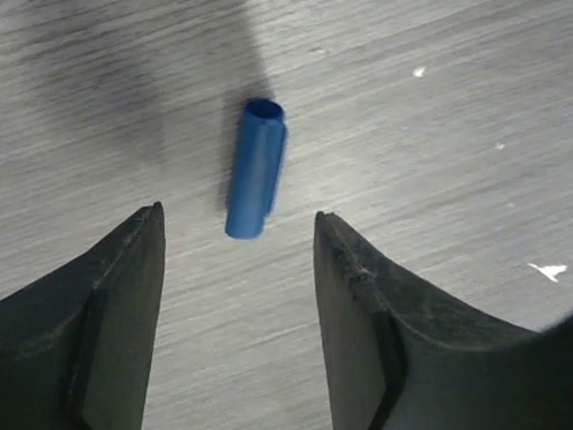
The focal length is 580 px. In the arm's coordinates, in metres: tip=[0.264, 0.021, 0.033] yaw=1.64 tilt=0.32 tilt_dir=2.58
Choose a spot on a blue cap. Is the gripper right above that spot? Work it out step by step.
Blue cap: at (260, 147)
Spot straight below the gripper: (224, 174)
Gap right in the image ≈ 0.010 m
Gap up in the image ≈ 0.011 m
Image right, in the arm's axes = (cos(yaw), sin(yaw)) = (cos(1.64), sin(1.64)) = (-0.069, 0.998)
Image up, in the arm's axes = (-sin(yaw), cos(yaw)) = (-0.998, -0.069)
Move = gap right × image right + gap up × image up = 0.010 × (-0.069, 0.998) + 0.011 × (-0.998, -0.069) = (-0.012, 0.009) m
Goal = tip + move = (0.264, 0.021) + (-0.012, 0.009) = (0.252, 0.030) m
Length of the move = √((-0.012)² + 0.009²) = 0.015 m
Lined up (within 0.02 m)? 0.015 < 0.02, so yes
